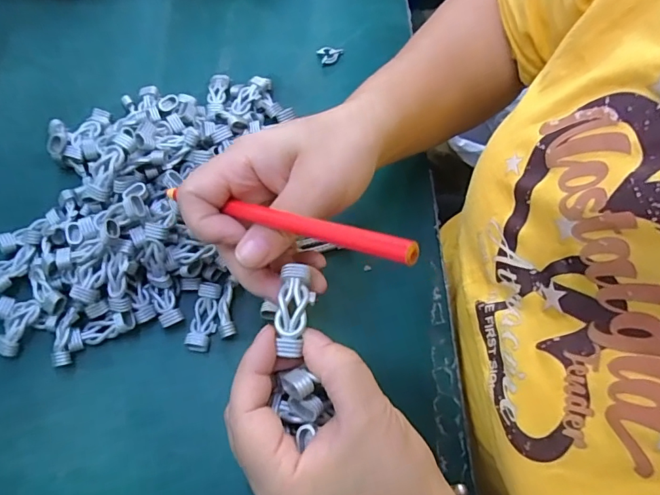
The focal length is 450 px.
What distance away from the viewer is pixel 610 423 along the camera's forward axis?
0.17 metres

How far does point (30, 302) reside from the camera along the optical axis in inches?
11.58

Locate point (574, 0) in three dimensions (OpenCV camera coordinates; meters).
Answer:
(0.124, -0.126, 0.232)

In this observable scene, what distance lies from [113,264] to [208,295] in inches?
2.46

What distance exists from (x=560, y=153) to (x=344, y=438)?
0.16 meters

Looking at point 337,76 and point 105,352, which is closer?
point 105,352

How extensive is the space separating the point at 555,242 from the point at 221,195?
0.16m

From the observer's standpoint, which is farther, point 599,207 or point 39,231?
point 39,231

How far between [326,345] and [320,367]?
0.037ft

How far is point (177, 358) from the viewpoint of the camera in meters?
0.30

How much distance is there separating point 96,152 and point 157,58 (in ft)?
0.39

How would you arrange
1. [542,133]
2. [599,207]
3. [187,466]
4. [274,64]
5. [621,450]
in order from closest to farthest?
1. [621,450]
2. [599,207]
3. [542,133]
4. [187,466]
5. [274,64]

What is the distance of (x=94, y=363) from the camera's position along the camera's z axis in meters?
0.29

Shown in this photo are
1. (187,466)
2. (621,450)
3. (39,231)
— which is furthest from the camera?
(39,231)

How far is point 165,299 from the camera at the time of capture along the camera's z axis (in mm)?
300

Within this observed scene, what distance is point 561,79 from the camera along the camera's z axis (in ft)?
0.73

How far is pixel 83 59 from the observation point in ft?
1.28

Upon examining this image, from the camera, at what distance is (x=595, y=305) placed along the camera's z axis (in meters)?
0.19

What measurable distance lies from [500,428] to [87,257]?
0.26 metres

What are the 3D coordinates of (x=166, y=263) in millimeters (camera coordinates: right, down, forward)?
(-105, 10, 291)

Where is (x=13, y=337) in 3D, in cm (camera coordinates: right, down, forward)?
(-20.1, 5.7, 28.6)

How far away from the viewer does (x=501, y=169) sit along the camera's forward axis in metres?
0.24

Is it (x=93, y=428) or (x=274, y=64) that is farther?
(x=274, y=64)
